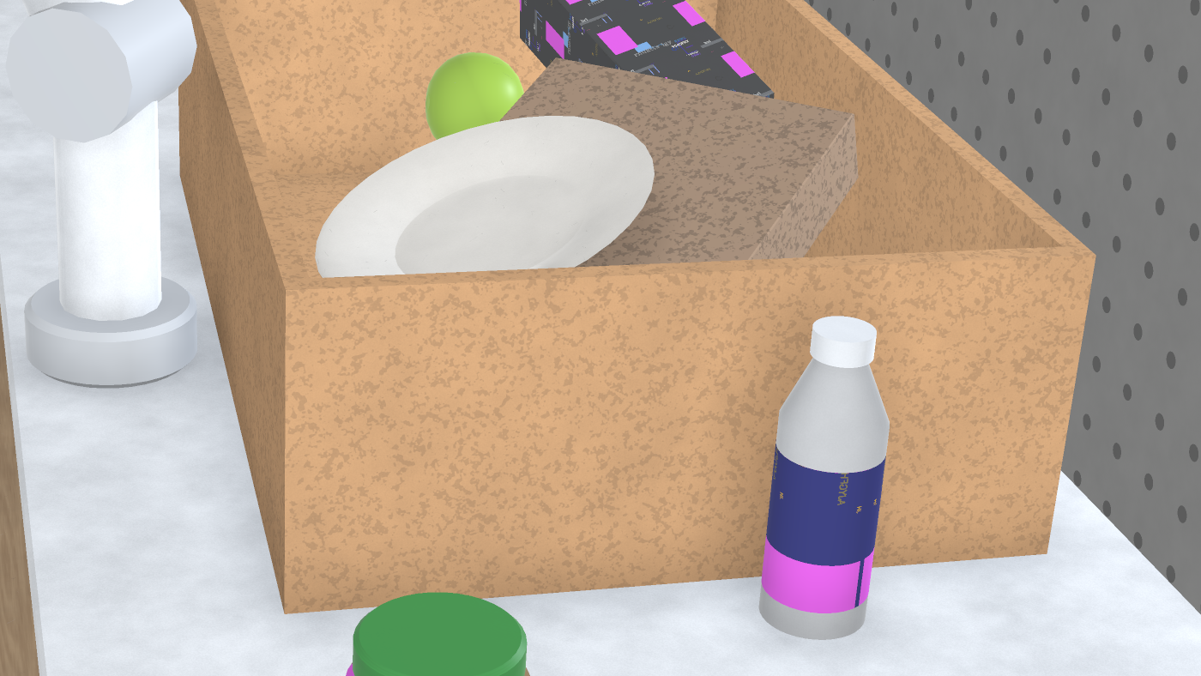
What distance is the plate at <491, 201> from the camera at in metres? Number only. Answer: 1.22
depth of the surface at <1084, 342>
In metres, please. Number only. Answer: 1.90
Now find how far the plate at <491, 201> is from the bottle at <826, 488>. In metres, please. Number only. Answer: 0.27
Can you tell how far the bottle at <826, 488> is from the camera in metres? Number only. Answer: 1.06
dist the surface at <238, 413> to the surface at <1084, 342> in metres? Number only. Answer: 0.88
